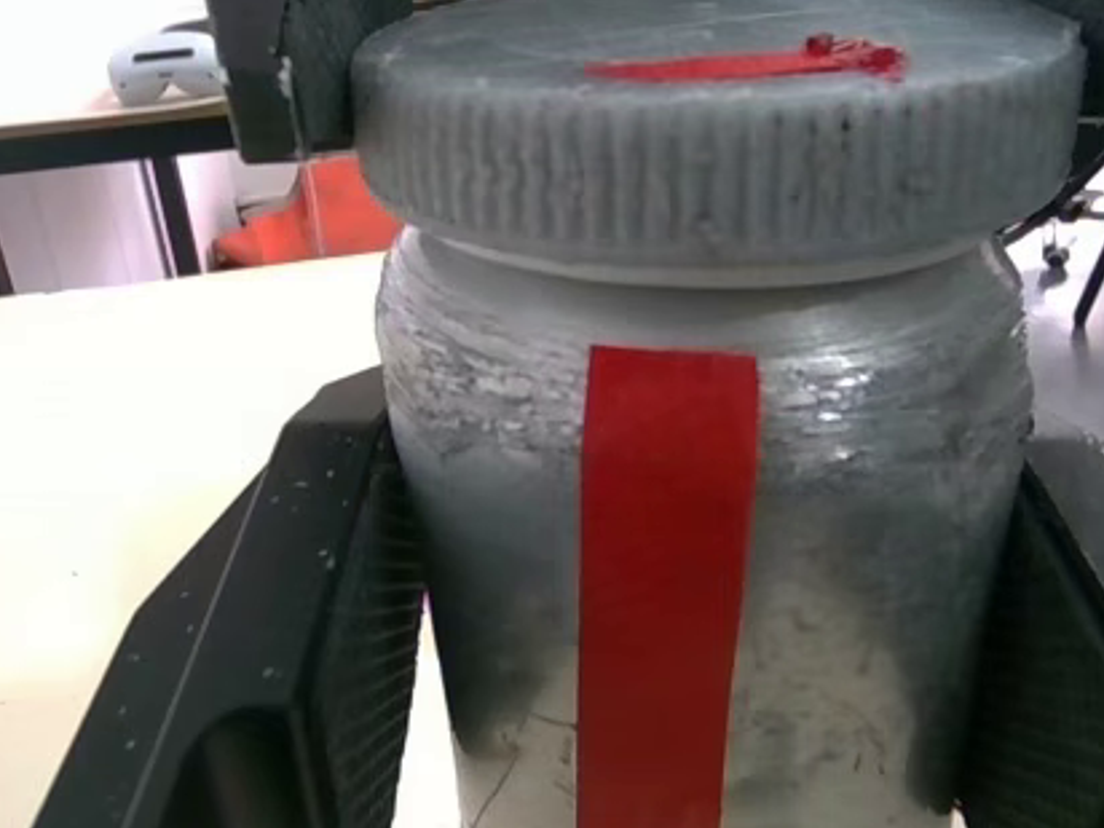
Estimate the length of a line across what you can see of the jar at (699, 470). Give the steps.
Physical size ≈ 4.2 cm
Endpoints: (405, 470), (1019, 470)
Apparent size = 1019 − 405 = 614 px
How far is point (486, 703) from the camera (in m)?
0.076
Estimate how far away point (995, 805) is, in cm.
7.6
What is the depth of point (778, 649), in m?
0.066
